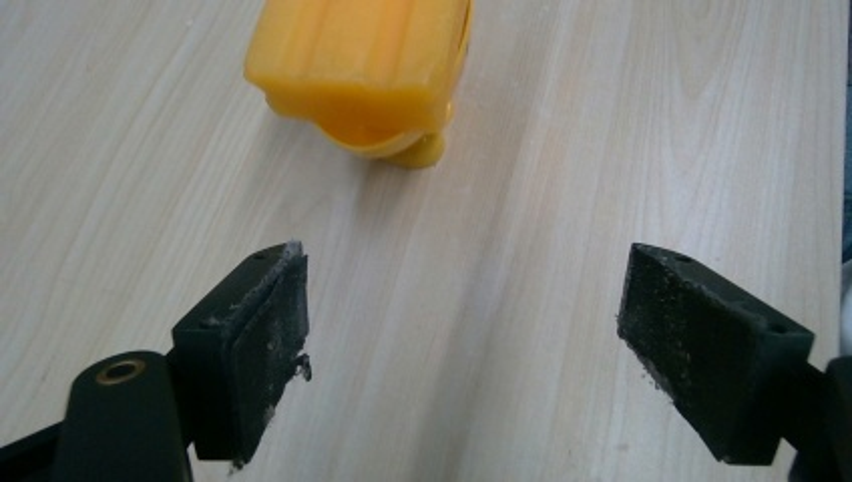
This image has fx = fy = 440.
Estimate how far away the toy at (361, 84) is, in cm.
15.5
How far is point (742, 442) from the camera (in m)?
0.07
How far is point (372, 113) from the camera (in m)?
0.15
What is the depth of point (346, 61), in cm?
14.6
